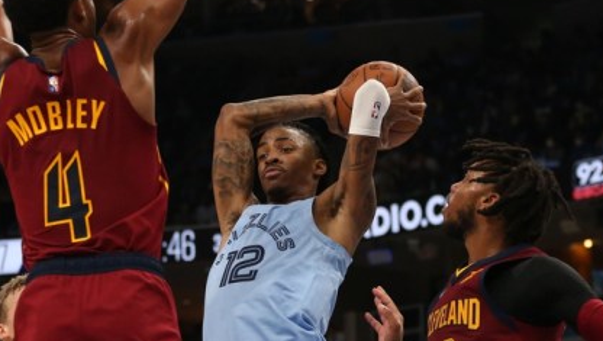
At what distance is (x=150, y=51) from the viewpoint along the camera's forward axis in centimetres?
442

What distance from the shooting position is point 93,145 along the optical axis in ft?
14.3

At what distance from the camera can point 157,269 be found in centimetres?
444

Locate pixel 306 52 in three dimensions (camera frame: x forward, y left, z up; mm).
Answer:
(33132, -106, 2444)

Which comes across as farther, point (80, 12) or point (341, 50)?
point (341, 50)

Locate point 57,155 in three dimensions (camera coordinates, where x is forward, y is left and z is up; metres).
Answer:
(4.37, 0.67, 0.04)

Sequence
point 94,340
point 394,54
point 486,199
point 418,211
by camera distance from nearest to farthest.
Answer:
point 94,340 → point 486,199 → point 418,211 → point 394,54

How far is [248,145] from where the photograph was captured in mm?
6361

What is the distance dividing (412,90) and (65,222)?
191 centimetres

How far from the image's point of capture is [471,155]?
5.92m

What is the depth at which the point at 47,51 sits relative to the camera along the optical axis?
4481 mm

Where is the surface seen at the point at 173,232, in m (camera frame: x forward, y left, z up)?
(27.55, 2.22, -1.08)

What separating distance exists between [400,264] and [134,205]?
2634 cm

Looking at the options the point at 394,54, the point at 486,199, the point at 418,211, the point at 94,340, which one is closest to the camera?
the point at 94,340

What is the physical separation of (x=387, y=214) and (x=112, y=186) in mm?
21300

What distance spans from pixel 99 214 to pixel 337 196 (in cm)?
177

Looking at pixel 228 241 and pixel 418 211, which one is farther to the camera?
pixel 418 211

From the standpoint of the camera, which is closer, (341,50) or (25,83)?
(25,83)

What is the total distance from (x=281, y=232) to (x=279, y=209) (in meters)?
0.13

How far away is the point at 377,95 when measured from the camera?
5.52m

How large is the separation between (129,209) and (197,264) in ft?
82.0

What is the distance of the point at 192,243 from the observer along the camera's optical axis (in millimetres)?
27339

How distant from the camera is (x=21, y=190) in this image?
4423 millimetres
